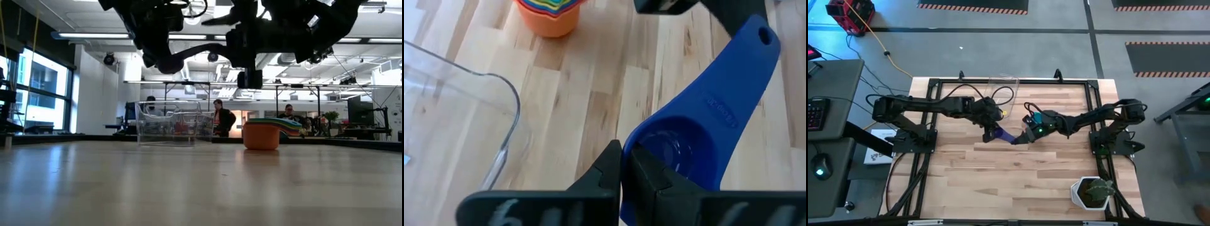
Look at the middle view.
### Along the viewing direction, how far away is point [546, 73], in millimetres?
275 mm, roughly.

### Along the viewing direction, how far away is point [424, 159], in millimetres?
226 mm, roughly.

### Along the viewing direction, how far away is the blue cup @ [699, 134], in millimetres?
109 mm, roughly.

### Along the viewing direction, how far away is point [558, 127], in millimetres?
259 mm, roughly.

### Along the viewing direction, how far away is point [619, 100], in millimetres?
281 mm, roughly.

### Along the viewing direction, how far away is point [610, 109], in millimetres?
276 mm, roughly.

